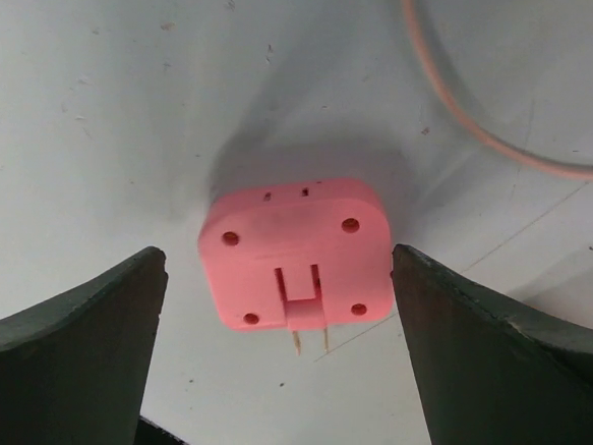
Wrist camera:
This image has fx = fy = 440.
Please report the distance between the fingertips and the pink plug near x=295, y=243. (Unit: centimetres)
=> 0.8 cm
